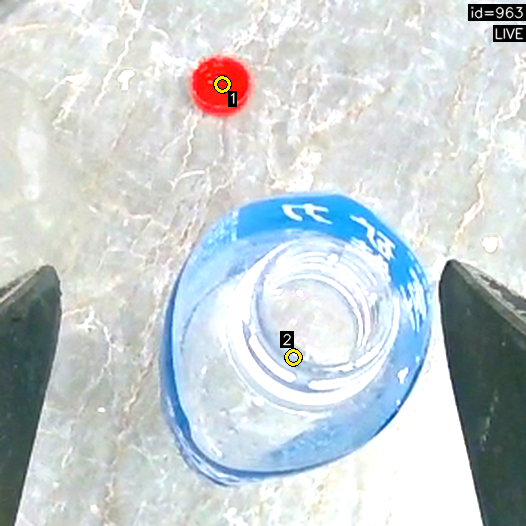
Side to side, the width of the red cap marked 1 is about 0.032 m.
